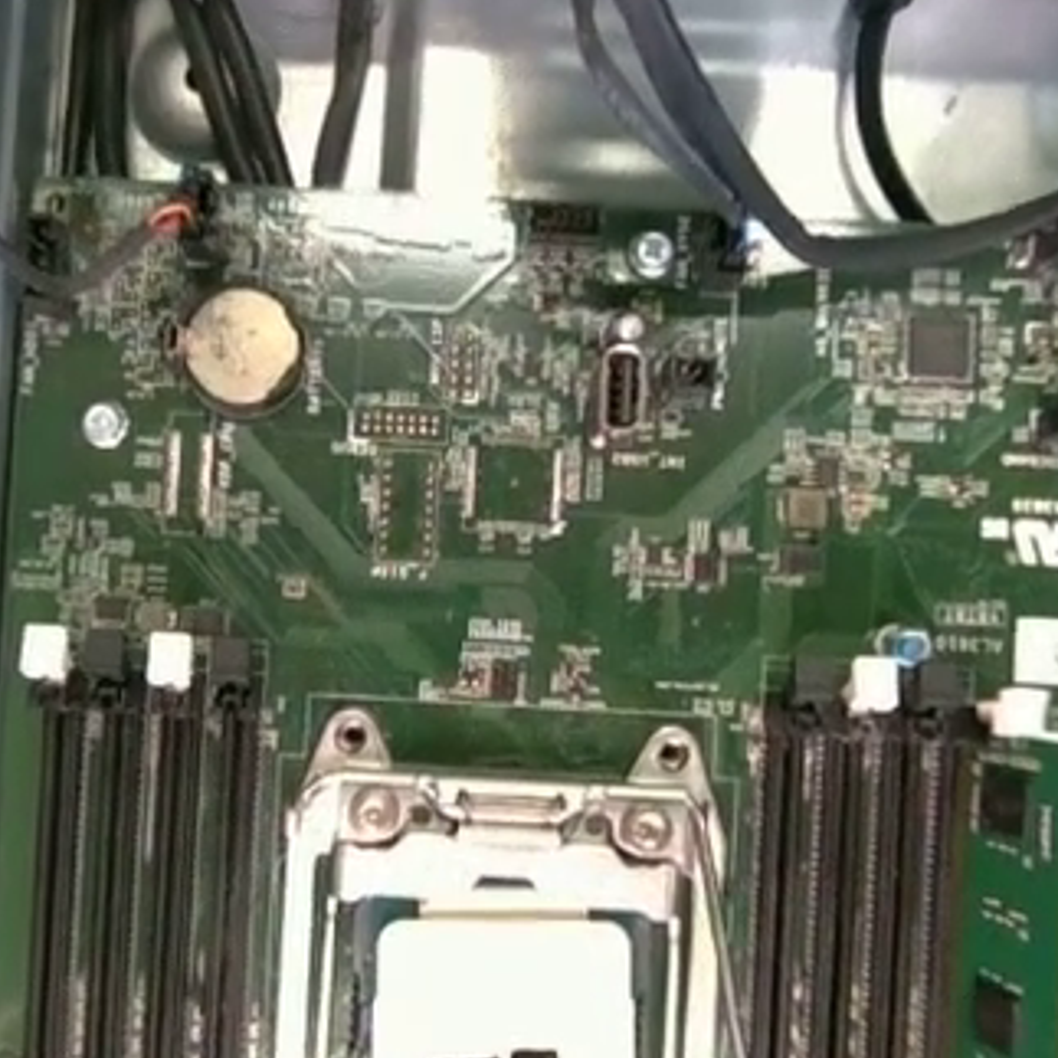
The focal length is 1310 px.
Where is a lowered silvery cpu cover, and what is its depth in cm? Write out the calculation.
Location: (502, 810)
Edge pixels: (276, 966), (728, 966)
Apparent span = 728 - 276 = 452 px
Real span ≈ 7.8 cm
Distance from the camera = focal length × real span / apparent span = 1310 × 7.8 / 452 = 22.6 cm
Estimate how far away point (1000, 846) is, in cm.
21.0
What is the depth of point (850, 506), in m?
0.23
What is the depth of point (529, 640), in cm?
22.7
